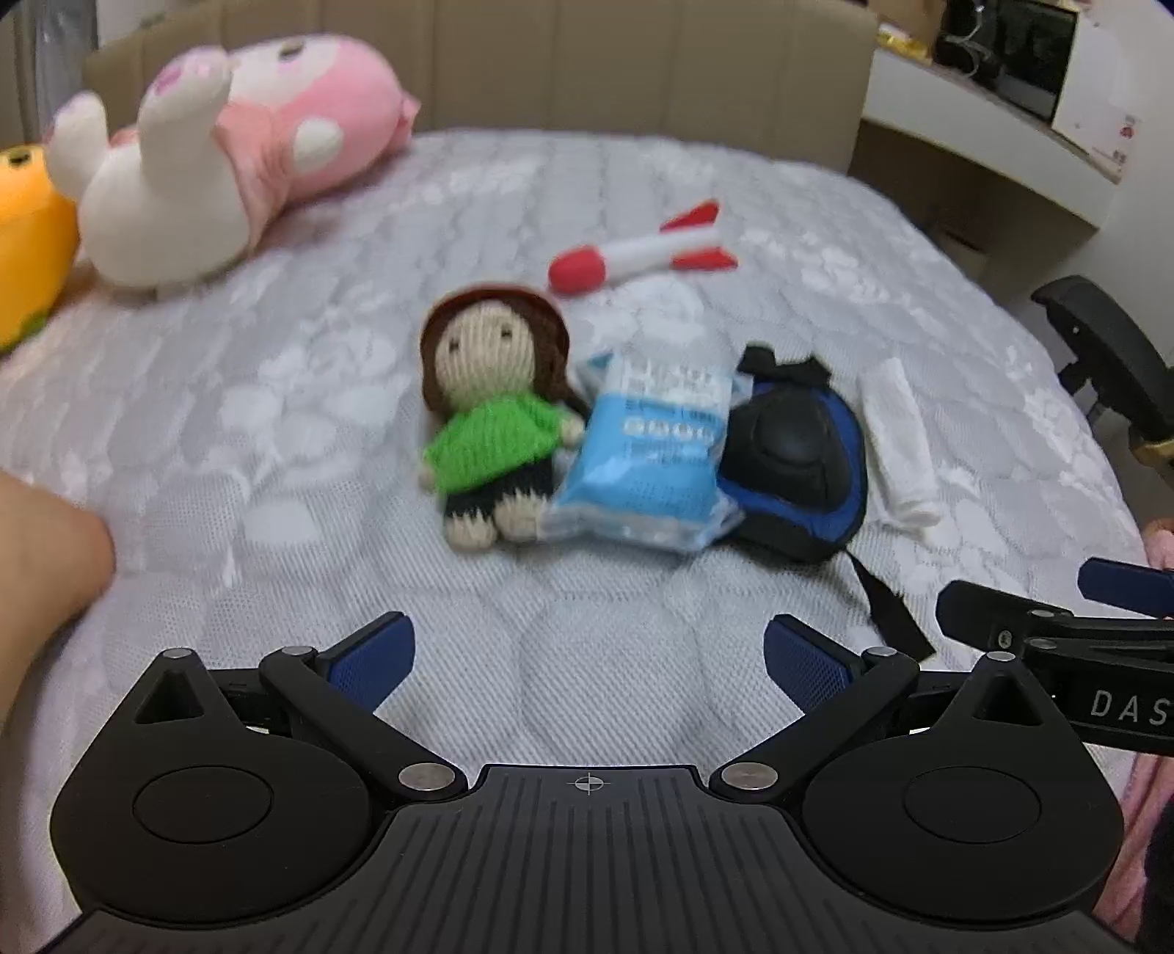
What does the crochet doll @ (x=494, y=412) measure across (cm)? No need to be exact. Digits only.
7
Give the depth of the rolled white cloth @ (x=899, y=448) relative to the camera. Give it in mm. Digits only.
271
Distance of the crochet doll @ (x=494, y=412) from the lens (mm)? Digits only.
242
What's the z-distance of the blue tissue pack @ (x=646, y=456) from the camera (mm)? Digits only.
226
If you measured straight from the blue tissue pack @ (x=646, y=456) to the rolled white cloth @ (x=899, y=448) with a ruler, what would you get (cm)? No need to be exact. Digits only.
16
